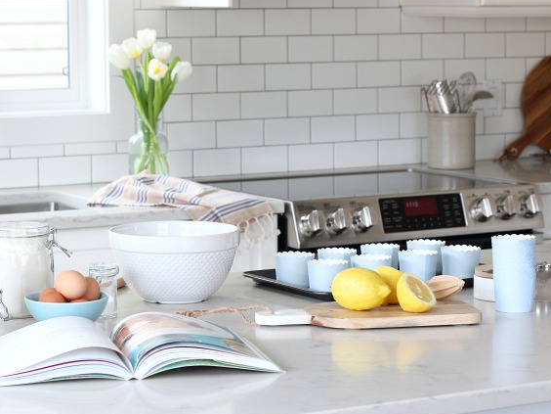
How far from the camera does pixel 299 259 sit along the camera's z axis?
2.14 m

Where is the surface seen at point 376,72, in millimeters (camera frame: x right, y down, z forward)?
(396, -524, 4415)

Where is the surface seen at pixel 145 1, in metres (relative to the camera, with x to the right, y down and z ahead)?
(-0.46, -0.72, 3.93)

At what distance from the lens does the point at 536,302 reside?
2.03 metres

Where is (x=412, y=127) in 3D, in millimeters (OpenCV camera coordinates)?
(552, -318, 4538)

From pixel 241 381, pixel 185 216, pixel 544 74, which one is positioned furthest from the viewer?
pixel 544 74

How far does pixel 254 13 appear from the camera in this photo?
414 centimetres

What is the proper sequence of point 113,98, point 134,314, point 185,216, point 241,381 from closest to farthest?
point 241,381 < point 134,314 < point 185,216 < point 113,98

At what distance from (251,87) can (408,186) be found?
2.39 feet

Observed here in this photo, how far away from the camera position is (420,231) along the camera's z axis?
3.66 m

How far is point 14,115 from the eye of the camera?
3864 mm

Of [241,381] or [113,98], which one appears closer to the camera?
[241,381]

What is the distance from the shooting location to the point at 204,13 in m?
4.05

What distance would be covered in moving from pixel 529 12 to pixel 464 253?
2.30 m

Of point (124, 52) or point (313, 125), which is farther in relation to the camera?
point (313, 125)

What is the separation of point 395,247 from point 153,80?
5.77ft

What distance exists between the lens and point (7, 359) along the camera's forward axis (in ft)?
5.08

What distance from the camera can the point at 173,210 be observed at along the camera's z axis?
333 centimetres

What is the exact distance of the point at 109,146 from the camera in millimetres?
3966

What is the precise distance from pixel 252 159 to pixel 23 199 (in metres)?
0.91

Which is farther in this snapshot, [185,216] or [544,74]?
[544,74]

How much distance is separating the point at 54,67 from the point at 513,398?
2.83 metres

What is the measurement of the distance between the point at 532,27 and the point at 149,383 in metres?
3.56
